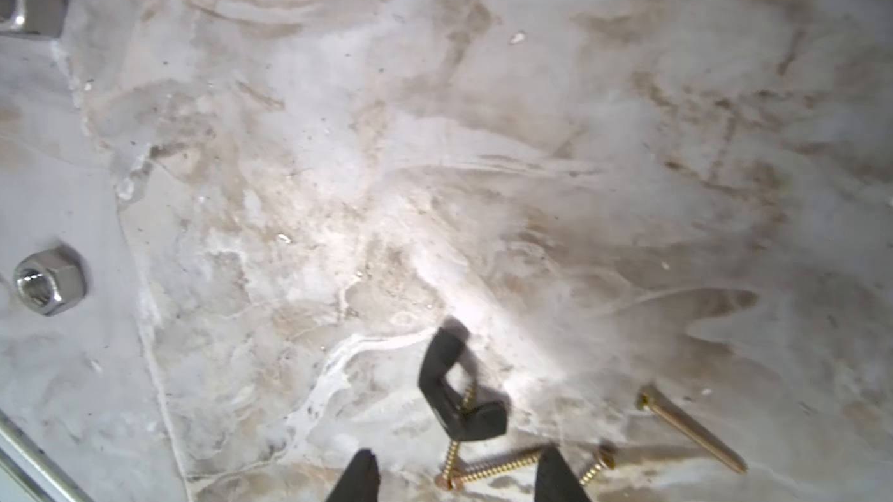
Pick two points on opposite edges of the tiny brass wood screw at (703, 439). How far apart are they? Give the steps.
Real span: about 4.0 cm
Edge pixels: (638, 395), (746, 468)
Apparent span = sqrt((746 - 638)^2 + (468 - 395)^2) = 130 px
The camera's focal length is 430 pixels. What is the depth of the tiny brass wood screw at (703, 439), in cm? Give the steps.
Distance = focal length * real span / apparent span = 430 * 4.0 / 130 = 13.2 cm
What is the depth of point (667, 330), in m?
0.132
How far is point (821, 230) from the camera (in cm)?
11.8
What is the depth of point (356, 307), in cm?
15.2
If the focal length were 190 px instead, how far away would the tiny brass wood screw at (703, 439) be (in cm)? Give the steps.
Distance = focal length * real span / apparent span = 190 * 4.0 / 130 = 5.8 cm
